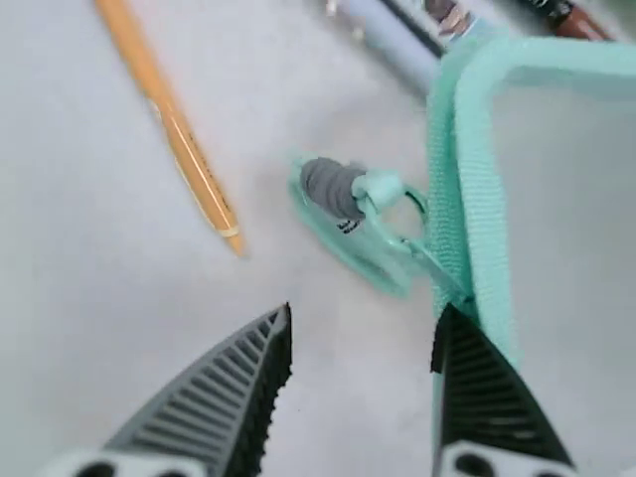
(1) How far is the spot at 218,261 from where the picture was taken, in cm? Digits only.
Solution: 21.9
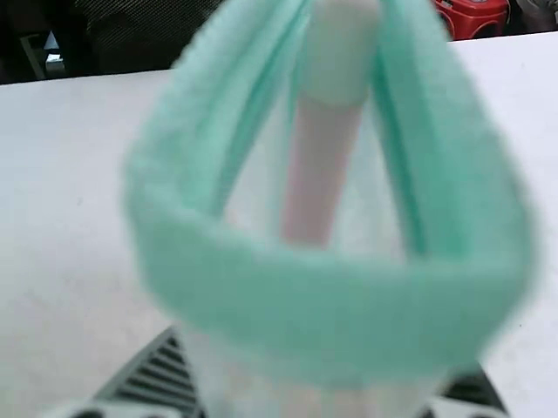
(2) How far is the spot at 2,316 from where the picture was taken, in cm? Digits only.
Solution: 24.3
